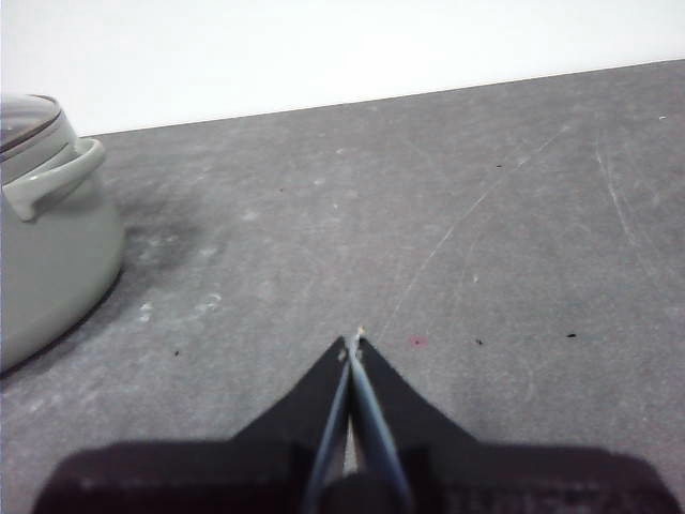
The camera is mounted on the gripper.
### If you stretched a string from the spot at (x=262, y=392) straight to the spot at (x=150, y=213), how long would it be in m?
Approx. 0.305m.

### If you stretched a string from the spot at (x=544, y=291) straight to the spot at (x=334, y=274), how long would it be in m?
Approx. 0.149m.

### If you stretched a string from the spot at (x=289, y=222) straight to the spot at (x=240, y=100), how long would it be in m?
Approx. 0.390m.

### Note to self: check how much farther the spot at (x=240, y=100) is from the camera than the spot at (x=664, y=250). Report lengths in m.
Approx. 0.421m.

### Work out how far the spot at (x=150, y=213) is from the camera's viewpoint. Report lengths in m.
Approx. 0.510m.

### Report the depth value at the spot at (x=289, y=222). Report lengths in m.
Approx. 0.449m.

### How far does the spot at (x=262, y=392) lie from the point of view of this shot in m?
Approx. 0.281m.

